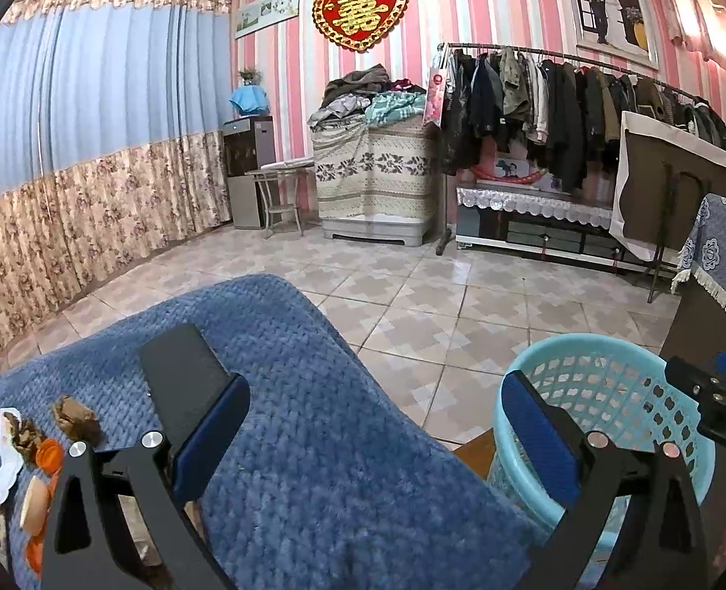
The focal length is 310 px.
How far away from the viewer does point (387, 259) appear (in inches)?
71.40

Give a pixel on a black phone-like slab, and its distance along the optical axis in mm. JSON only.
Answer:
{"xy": [182, 366], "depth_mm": 257}

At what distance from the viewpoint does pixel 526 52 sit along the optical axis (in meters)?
1.250

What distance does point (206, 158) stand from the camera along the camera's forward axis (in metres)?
2.350

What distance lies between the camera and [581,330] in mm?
1058

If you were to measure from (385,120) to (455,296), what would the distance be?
1093 mm

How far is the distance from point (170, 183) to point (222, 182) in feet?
1.839

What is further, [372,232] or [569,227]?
[372,232]

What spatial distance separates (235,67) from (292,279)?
2.401m

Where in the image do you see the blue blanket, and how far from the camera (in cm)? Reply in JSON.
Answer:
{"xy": [299, 421], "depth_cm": 22.1}

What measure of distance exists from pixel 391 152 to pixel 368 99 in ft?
1.336

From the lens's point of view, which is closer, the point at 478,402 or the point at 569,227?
the point at 478,402

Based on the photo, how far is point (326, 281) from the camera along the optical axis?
1.587m

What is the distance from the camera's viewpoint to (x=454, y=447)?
27.08 inches

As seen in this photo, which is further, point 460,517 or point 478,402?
point 478,402

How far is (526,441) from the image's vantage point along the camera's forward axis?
0.082 metres

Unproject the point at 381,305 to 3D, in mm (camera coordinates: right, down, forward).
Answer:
(80, 46, 1340)

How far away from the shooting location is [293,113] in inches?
90.89

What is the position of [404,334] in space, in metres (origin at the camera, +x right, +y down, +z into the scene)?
(0.155, 0.149, 1.147)

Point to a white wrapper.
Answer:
(5, 463)
